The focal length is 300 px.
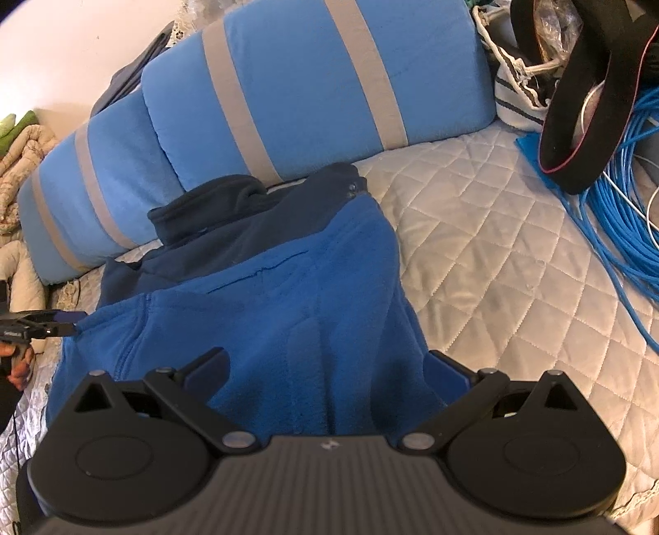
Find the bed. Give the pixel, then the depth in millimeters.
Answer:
[494, 264], 288 millimeters

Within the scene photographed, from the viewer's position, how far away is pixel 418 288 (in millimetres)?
308

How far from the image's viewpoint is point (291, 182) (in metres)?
0.534

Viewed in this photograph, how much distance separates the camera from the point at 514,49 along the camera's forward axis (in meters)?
0.304

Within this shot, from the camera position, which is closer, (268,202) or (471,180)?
(471,180)

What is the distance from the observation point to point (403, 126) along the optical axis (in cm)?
43.9

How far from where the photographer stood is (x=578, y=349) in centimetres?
20.0

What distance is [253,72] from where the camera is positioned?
1.325 ft

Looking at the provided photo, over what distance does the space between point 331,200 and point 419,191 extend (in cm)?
12.2

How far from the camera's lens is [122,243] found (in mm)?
616

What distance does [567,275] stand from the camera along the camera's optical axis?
24.4 centimetres

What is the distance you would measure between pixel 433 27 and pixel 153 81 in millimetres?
507

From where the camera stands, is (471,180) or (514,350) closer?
(514,350)

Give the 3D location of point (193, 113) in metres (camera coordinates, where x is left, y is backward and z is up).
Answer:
(0.239, -0.451, 0.289)

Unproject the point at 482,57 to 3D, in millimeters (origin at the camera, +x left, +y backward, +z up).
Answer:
(-246, -347, 348)

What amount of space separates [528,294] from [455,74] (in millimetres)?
352

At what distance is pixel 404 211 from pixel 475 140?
204mm
